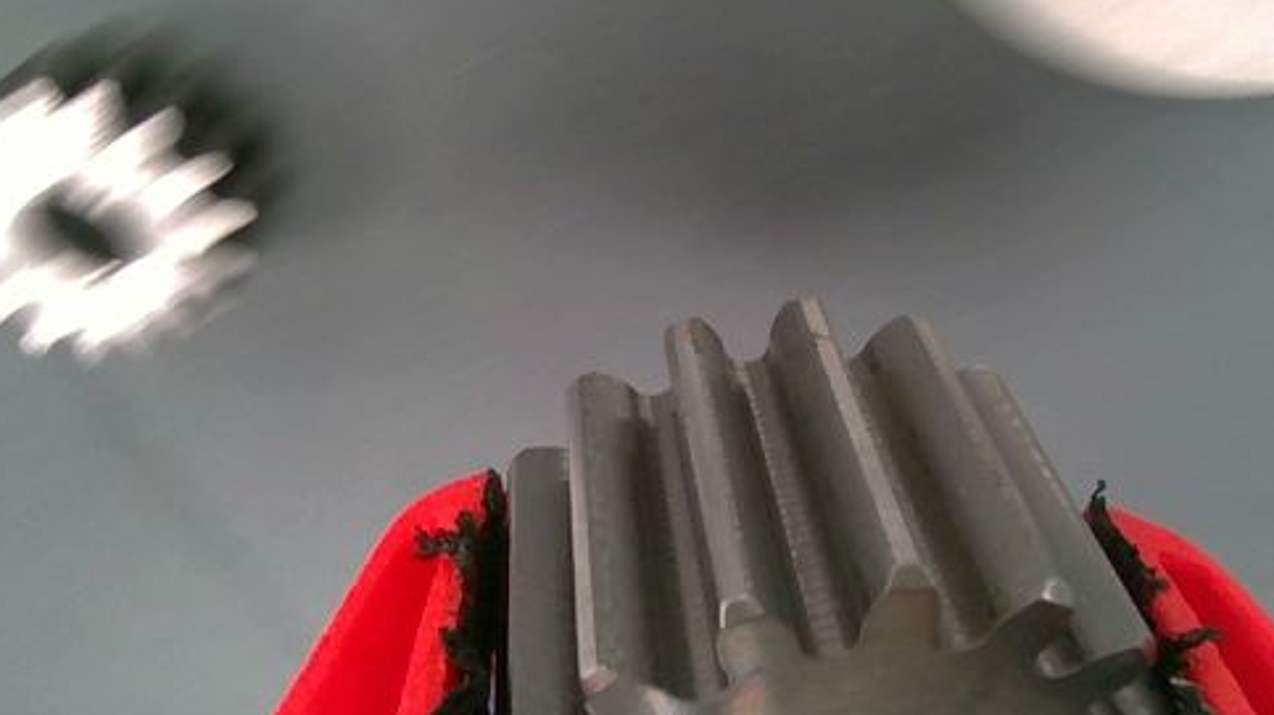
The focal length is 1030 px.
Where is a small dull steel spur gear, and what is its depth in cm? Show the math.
Pixel: (829, 645)
Edge pixels: (510, 601), (1130, 601)
Span in pixels = 1130 - 510 = 620 px
Physical span: about 4.5 cm
Distance = focal length * physical span / span in pixels = 1030 * 4.5 / 620 = 7.5 cm
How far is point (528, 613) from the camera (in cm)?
7.7
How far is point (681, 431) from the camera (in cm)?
8.3
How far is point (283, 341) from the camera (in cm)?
18.7
